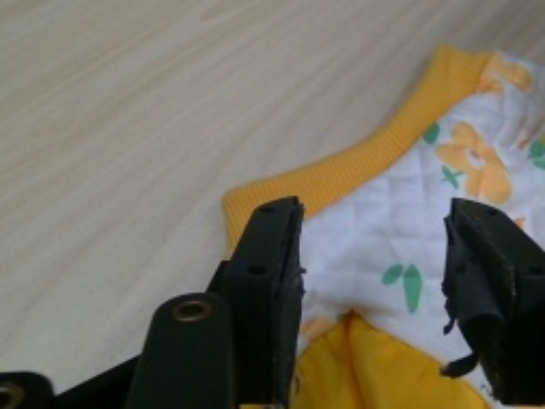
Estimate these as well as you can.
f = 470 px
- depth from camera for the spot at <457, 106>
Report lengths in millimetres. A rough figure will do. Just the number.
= 162
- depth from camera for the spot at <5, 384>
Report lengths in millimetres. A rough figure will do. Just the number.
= 64
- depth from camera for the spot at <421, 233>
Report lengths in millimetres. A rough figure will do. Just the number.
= 137
